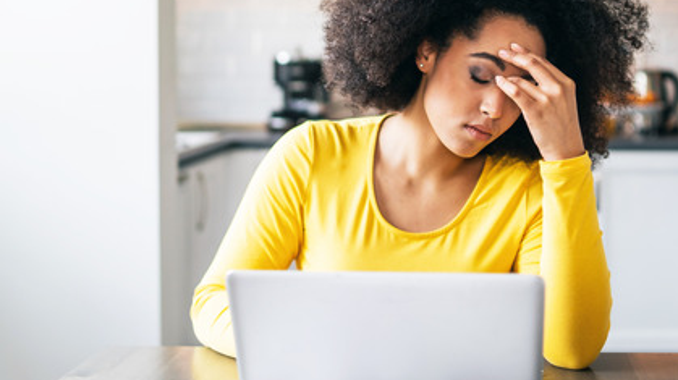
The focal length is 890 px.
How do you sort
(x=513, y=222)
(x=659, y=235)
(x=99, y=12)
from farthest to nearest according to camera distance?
(x=659, y=235)
(x=99, y=12)
(x=513, y=222)

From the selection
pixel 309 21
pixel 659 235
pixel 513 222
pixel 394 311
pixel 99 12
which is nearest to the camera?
pixel 394 311

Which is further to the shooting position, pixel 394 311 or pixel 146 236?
pixel 146 236

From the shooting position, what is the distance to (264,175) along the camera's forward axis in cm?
141

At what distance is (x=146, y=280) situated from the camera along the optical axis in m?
2.04

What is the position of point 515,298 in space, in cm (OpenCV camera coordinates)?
(16, 10, 81)

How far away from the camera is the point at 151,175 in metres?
2.00

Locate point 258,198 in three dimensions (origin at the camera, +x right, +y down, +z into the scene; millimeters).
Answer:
(-120, 11, 1382)

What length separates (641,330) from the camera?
3177 mm

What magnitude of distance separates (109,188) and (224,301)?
34.5 inches

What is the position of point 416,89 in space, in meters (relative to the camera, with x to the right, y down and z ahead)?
(0.13, -0.17, 1.52)

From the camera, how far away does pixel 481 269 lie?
135 centimetres

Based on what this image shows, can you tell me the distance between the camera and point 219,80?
12.9 feet

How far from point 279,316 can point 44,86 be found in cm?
133

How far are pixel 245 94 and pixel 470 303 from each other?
3191 mm

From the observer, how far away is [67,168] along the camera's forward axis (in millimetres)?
2024

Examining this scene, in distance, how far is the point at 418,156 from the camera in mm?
1429

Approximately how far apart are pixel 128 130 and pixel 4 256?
0.40 m

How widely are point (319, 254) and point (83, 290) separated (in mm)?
866

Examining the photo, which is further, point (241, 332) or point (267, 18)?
point (267, 18)

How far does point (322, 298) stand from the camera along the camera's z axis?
0.83m

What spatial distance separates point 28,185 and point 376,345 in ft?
4.60

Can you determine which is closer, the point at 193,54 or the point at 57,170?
the point at 57,170
